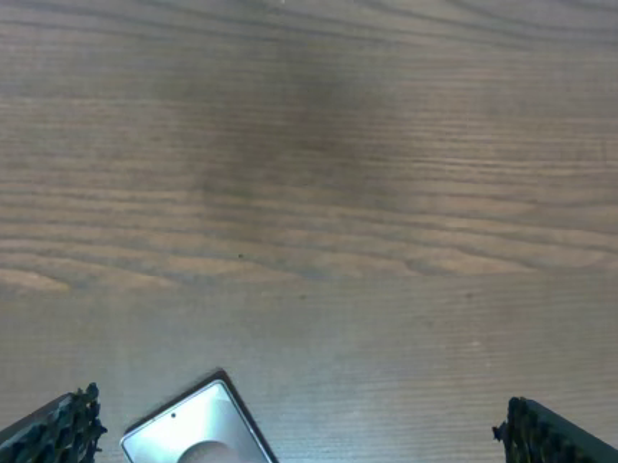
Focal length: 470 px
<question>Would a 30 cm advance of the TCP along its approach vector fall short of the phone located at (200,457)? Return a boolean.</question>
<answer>False</answer>
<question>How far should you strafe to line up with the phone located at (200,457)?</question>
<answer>Close to 7.4 cm to the left.</answer>
